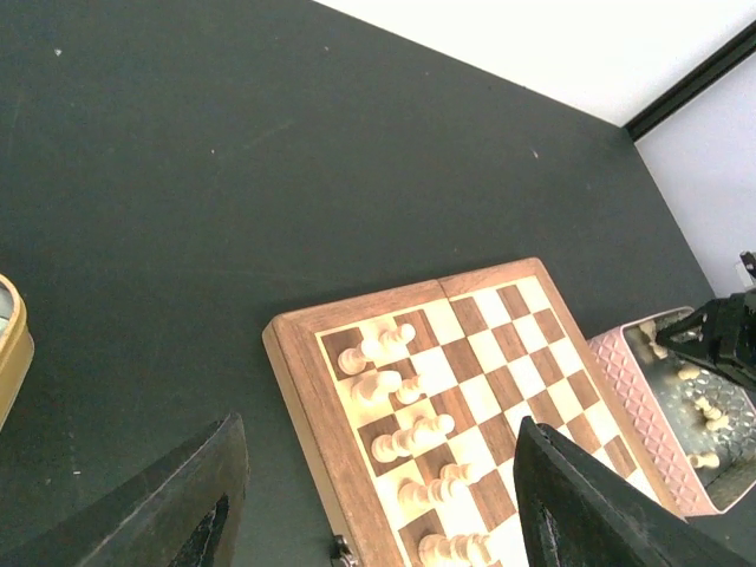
| nearest fingertip candidate the pale pawn at (x=373, y=389) vs the board at (x=500, y=343) | the pale pawn |
